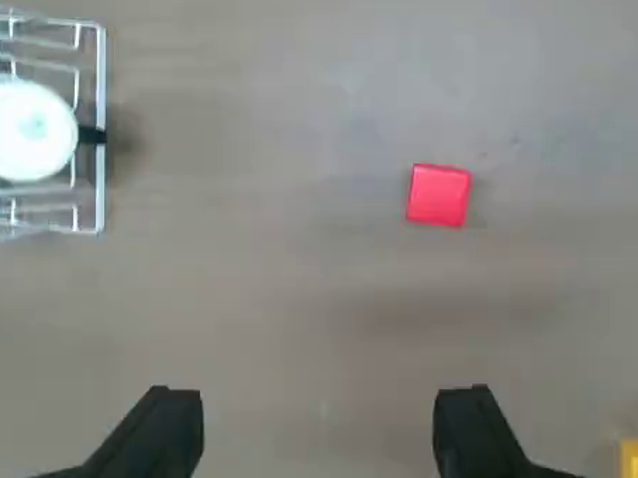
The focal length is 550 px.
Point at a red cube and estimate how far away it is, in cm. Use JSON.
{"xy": [441, 188], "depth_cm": 47.8}
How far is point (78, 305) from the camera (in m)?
0.639
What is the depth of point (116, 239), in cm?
62.2
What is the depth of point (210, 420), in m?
0.637
